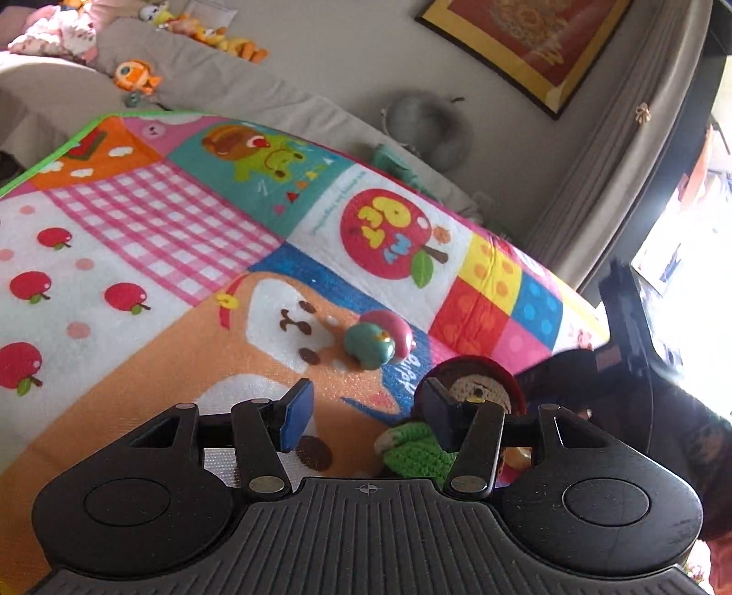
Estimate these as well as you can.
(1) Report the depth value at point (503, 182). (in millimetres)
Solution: about 1182 millimetres
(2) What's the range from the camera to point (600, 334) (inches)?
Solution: about 20.3 inches
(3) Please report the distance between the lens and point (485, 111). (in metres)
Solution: about 1.097 metres
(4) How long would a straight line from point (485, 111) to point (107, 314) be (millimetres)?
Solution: about 1334 millimetres
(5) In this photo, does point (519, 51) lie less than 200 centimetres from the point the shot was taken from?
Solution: yes
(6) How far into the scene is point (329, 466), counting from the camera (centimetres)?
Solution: about 16.1 centimetres
